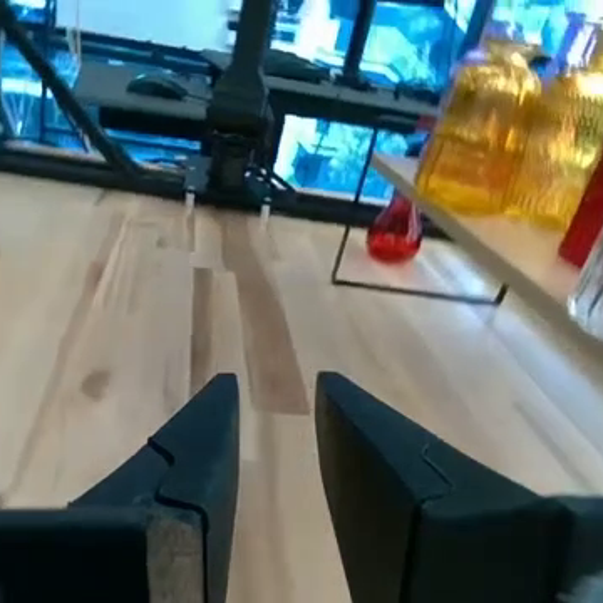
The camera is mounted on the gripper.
To come in line with the stationary gripper, must the yellow vase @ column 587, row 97 move to the left? (yes/no)
Yes
gripper goes 20 centimeters forward, fingertips past the yellow vase? (yes/no)
No
Should the gripper go down or up in the frame to widen its gap from the yellow vase?
down
